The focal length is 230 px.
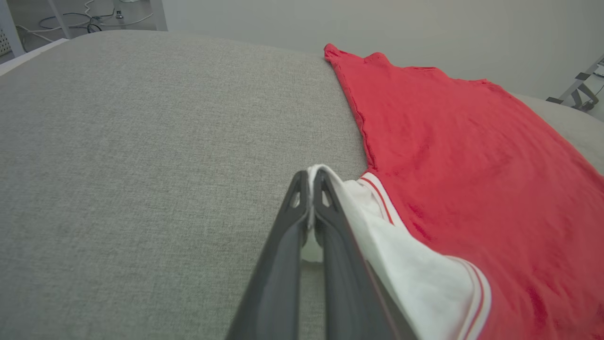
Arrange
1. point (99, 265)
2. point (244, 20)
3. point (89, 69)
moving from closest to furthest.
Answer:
1. point (99, 265)
2. point (89, 69)
3. point (244, 20)

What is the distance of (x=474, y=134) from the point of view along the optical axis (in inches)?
10.69

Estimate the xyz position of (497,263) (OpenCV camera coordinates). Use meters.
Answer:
(0.140, 0.073, 0.159)

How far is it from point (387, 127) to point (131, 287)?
0.816 feet

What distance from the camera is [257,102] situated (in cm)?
24.5

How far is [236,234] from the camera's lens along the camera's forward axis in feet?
0.502

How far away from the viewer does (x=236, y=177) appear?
0.590 ft

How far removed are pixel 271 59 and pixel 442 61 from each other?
1.751 feet

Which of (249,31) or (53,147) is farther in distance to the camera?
(249,31)

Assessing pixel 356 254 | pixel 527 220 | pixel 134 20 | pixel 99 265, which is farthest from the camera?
pixel 134 20

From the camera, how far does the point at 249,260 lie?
0.476 feet

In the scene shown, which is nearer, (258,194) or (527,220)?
(258,194)

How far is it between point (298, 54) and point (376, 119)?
0.192 meters

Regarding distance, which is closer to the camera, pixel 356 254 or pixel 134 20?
pixel 356 254

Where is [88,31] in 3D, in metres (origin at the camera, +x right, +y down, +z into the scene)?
(-1.022, -0.624, 1.044)

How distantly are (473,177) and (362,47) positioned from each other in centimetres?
49.4

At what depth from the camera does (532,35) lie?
554mm

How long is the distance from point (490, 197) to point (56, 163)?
0.361m

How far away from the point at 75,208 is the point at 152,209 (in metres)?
0.049

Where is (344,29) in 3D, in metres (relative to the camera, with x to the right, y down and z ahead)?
(0.107, -0.330, 0.569)

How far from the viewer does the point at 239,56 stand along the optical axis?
31.9cm

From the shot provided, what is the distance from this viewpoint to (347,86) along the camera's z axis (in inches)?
11.19

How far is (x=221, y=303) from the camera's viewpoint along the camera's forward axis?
5.10 inches
